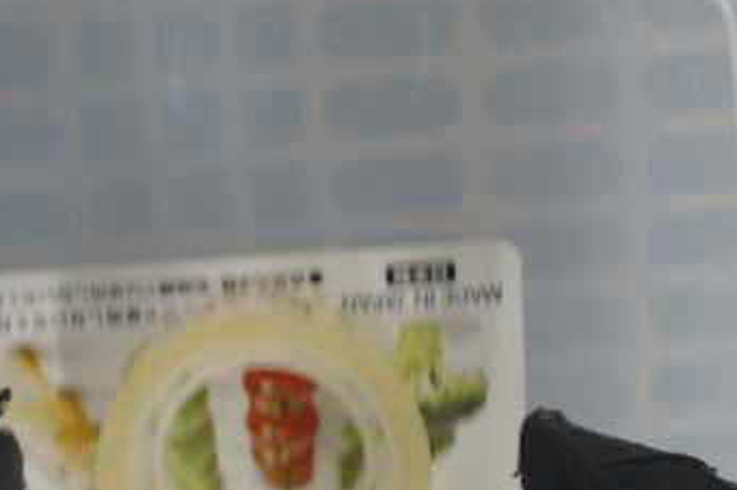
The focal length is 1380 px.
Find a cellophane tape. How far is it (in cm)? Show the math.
Location: (266, 467)
Edges: (98, 468), (429, 468)
Apparent size = 429 − 98 = 331 px
Physical size ≈ 4.4 cm
Distance = focal length × physical size / apparent size = 1380 × 4.4 / 331 = 18.3 cm
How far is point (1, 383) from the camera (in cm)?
18.3
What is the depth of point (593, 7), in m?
0.173
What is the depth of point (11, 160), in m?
0.177
